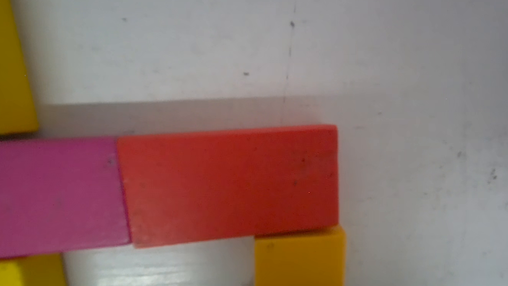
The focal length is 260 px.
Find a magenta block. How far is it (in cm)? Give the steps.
Pixel: (20, 198)
Edge pixels: (19, 140), (28, 255)
Size in the image = √((28 − 19)² + (255 − 140)²) = 115 px
Physical size ≈ 2.6 cm
Depth = focal length × physical size ÷ size in the image = 260 × 2.6 ÷ 115 = 5.9 cm
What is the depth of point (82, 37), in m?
0.07
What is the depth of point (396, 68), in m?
0.08
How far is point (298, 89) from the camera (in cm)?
7.8
